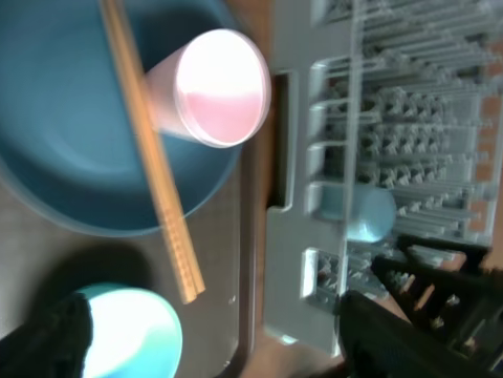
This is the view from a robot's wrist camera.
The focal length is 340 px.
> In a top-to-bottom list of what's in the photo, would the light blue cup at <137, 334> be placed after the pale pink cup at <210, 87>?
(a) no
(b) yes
(b)
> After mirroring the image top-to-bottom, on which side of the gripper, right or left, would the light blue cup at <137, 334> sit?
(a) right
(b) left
(b)
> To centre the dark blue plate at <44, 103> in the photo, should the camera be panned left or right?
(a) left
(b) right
(a)
